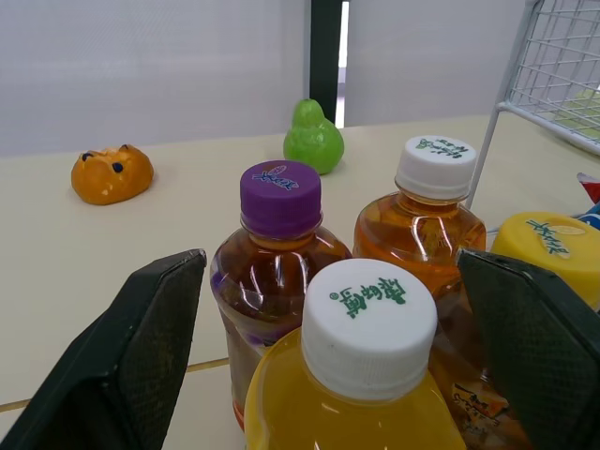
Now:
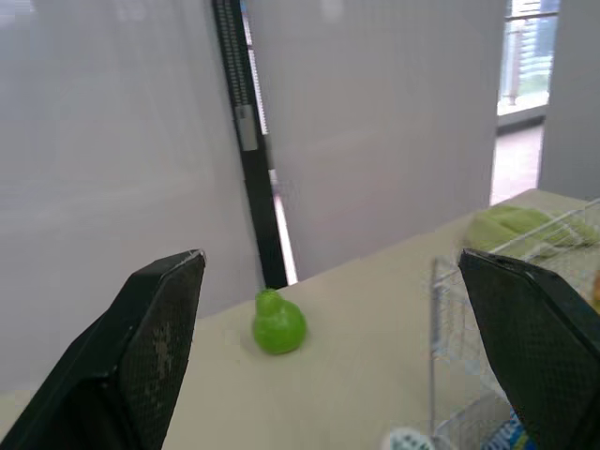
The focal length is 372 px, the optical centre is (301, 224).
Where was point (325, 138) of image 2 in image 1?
out of view
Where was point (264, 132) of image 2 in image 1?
out of view
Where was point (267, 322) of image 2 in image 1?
[302, 134]
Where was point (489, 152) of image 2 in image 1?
out of view
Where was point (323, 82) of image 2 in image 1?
out of view
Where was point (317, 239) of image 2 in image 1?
[375, 101]
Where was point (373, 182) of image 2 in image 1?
[456, 49]
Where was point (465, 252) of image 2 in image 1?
on the gripper
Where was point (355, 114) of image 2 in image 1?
out of view
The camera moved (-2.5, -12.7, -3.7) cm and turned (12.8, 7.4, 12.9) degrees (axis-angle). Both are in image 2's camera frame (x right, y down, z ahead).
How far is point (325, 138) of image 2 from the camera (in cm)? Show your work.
Same point in image 1: out of view, so can't triangulate
Estimated depth ≈ 76.9 cm
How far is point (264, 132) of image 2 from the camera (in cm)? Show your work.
Same point in image 1: out of view, so can't triangulate
Estimated depth ≈ 68.7 cm
